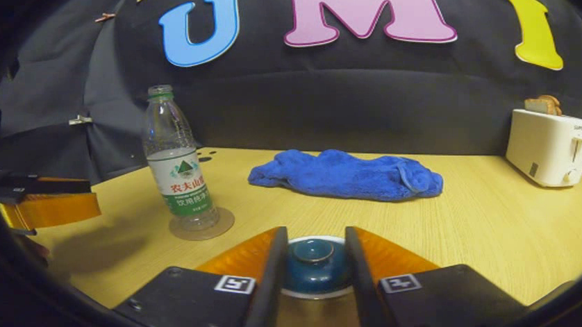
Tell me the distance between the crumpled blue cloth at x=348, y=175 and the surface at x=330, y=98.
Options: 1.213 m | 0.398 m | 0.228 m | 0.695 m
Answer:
0.228 m
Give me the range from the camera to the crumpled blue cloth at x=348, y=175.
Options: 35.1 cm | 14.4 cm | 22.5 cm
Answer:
35.1 cm
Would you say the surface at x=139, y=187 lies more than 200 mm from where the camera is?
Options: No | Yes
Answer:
Yes
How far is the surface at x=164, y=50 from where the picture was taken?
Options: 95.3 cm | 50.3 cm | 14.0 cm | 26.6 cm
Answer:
50.3 cm
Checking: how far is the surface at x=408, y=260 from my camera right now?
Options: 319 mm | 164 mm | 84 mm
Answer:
84 mm
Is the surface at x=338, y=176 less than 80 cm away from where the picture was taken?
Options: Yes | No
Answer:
Yes
